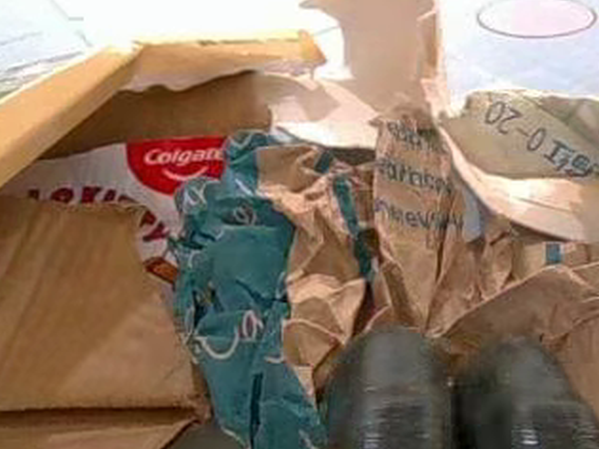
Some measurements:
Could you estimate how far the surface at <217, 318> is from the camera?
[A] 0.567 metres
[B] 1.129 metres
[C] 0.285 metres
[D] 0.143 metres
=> D
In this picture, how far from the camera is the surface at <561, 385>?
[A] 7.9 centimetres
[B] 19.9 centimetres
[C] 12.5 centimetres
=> A
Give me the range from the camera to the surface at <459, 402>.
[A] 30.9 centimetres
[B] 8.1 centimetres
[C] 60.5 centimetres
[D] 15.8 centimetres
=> B
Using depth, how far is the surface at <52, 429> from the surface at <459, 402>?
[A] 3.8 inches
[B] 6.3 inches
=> A
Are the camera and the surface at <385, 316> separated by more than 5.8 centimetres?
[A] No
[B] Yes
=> B
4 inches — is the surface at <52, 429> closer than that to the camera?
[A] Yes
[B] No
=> B
